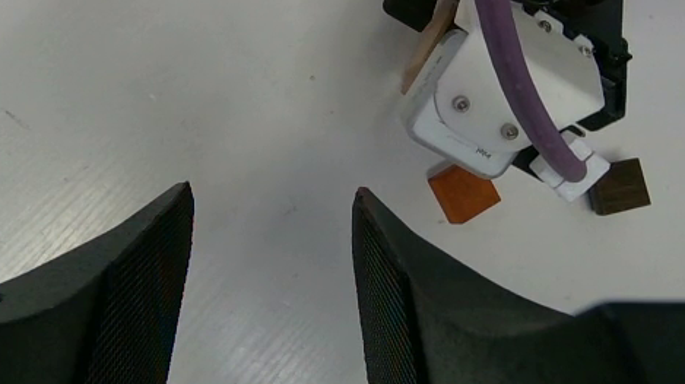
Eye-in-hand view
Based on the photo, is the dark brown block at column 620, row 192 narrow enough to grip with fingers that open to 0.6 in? No.
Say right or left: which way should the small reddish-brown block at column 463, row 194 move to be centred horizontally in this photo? Left.
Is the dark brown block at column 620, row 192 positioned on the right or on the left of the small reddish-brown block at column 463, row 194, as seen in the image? Right.
